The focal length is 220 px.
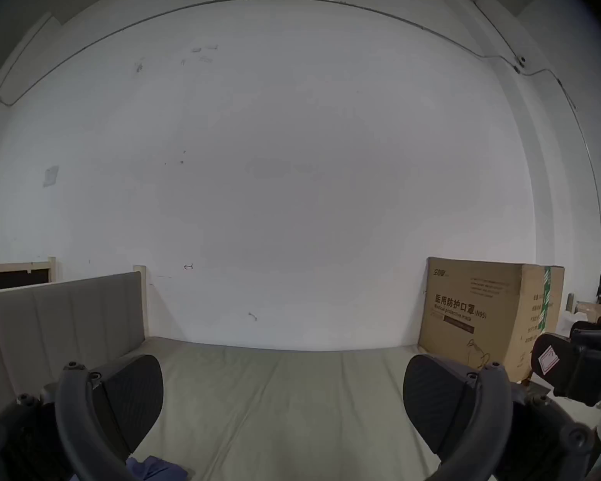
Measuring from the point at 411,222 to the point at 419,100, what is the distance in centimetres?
85.3

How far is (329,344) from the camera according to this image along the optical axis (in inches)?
40.03

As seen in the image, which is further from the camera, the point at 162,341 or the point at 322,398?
the point at 162,341

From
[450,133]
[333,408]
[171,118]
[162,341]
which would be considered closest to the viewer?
[333,408]

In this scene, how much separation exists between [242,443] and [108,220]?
1.288 m

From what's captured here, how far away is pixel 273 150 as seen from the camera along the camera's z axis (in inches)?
40.88

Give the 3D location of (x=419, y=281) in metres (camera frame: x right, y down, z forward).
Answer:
(0.656, 0.211, 1.082)

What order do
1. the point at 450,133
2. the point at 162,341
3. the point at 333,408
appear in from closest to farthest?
1. the point at 333,408
2. the point at 162,341
3. the point at 450,133

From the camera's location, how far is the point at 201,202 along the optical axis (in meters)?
0.996

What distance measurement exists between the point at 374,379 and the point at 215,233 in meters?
0.950

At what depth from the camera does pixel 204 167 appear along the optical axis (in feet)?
3.295

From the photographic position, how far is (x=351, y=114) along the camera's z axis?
1085mm

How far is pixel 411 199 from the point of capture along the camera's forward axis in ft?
3.586

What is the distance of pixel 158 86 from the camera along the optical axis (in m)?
0.996

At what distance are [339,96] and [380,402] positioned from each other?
57.28 inches

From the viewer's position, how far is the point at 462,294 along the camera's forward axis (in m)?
0.801

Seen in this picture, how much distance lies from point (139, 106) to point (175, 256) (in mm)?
1033

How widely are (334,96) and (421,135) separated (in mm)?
562

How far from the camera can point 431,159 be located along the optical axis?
111.7cm

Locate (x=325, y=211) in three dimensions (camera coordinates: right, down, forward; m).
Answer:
(0.121, -0.141, 1.048)

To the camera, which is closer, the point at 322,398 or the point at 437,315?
the point at 322,398

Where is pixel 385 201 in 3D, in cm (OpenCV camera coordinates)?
(44.2, -20.6, 107.9)
